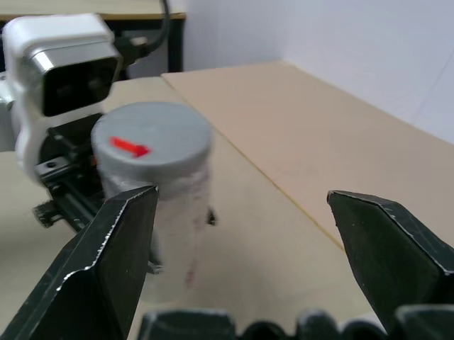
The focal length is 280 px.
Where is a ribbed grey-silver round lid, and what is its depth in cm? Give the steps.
Position in the image: (174, 132)
Edges: (92, 142), (210, 142)
Apparent span = 210 - 92 = 118 px
Actual span ≈ 5.0 cm
Depth = focal length * actual span / apparent span = 280 * 5.0 / 118 = 11.9 cm
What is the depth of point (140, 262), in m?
0.082
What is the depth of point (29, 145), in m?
0.159
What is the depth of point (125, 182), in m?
0.117
